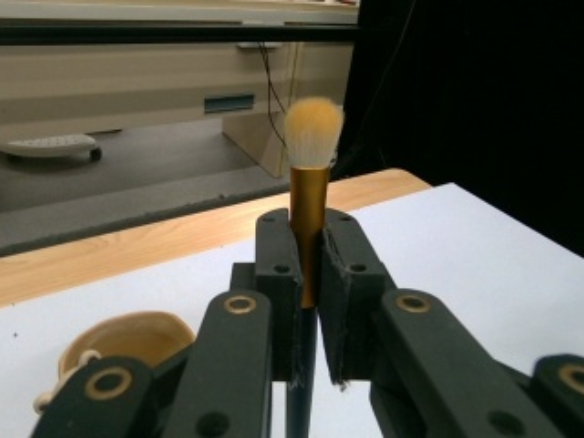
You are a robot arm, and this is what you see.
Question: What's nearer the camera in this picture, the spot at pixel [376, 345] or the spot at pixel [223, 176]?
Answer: The spot at pixel [376, 345]

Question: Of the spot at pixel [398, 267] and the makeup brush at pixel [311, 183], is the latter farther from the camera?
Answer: No

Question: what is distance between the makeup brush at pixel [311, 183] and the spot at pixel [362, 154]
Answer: Approx. 152.8 centimeters

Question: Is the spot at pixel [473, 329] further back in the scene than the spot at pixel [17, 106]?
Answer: No

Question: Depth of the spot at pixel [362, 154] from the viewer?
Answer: Approx. 158.1 centimeters

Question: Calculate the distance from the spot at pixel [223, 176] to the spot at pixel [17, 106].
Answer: Approx. 84.7 centimeters

